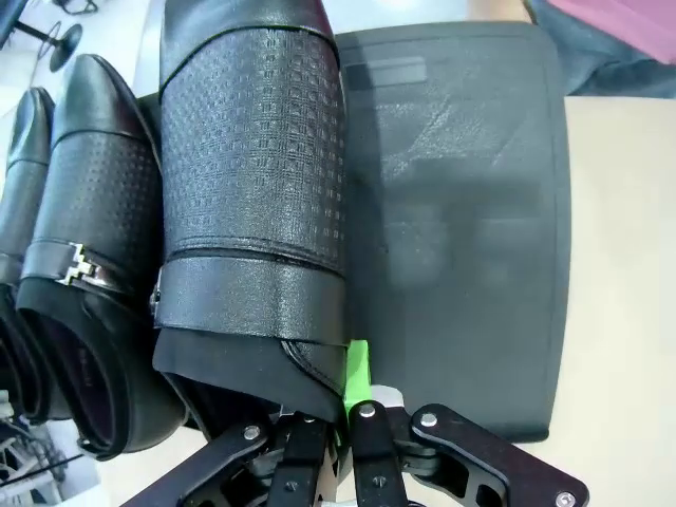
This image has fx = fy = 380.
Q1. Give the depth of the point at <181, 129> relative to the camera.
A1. 115 mm

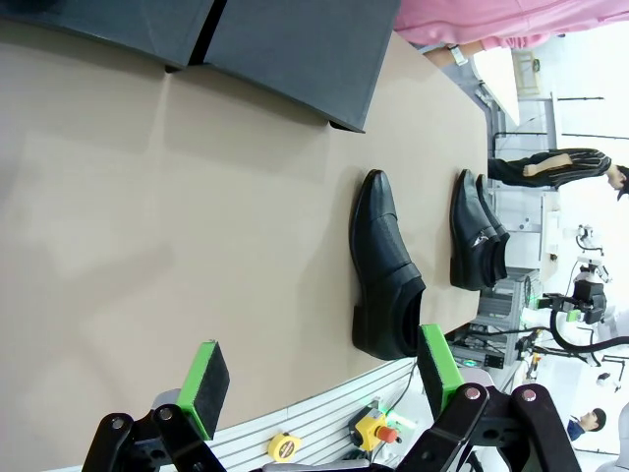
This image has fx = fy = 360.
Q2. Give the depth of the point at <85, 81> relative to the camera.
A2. 236 mm

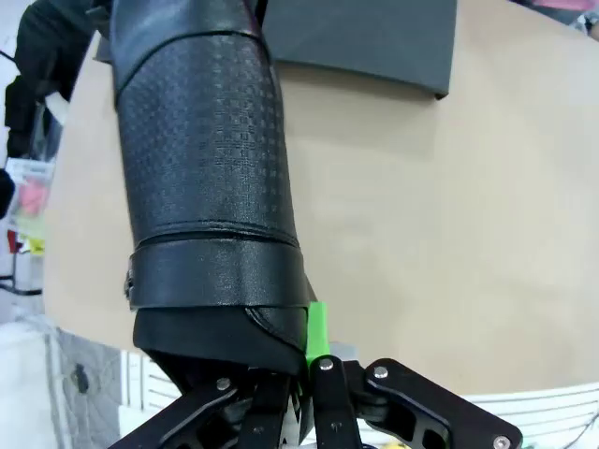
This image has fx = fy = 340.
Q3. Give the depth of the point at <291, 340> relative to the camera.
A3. 107 mm

